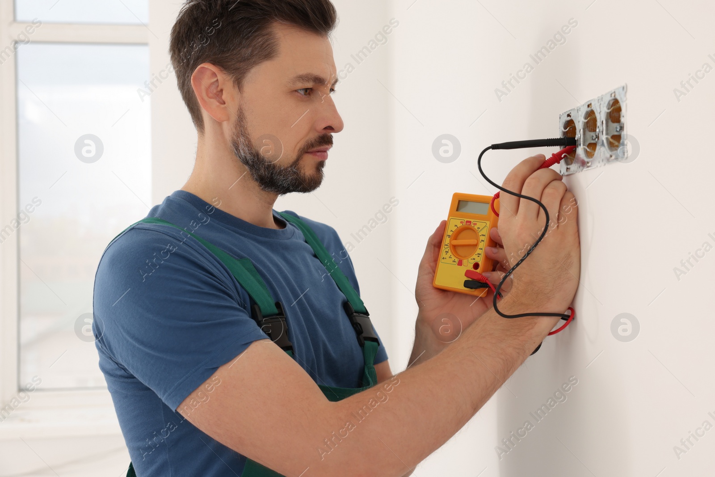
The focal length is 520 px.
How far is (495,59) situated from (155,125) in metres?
1.58

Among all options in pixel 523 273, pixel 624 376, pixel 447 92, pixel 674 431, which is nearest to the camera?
pixel 674 431

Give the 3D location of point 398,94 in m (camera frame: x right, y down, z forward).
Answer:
(0.15, -0.53, 1.92)

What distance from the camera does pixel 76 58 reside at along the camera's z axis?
2479mm

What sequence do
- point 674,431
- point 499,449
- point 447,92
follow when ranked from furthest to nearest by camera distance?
point 447,92
point 499,449
point 674,431

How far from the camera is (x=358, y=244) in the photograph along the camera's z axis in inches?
83.9

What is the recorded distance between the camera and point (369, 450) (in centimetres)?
62

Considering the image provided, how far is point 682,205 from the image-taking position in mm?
427

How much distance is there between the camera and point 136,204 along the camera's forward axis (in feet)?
8.18

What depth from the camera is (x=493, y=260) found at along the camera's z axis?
2.61 feet

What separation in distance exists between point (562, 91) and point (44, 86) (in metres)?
2.55

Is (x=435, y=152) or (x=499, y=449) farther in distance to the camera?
(x=435, y=152)

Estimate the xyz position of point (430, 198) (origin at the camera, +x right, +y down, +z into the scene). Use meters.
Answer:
(0.20, -0.11, 1.45)

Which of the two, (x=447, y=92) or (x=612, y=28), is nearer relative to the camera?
(x=612, y=28)

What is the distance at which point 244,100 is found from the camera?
3.10 feet

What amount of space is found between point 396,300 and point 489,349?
1.38 meters

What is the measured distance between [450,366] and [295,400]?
0.20m

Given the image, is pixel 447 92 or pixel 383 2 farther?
pixel 383 2

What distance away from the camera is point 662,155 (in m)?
0.46

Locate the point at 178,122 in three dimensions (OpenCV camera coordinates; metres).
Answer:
(-0.72, -0.46, 2.09)

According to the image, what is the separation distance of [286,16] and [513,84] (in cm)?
43

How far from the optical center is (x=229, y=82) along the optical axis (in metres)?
0.96

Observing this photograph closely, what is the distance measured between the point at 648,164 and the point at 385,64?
1.78 m
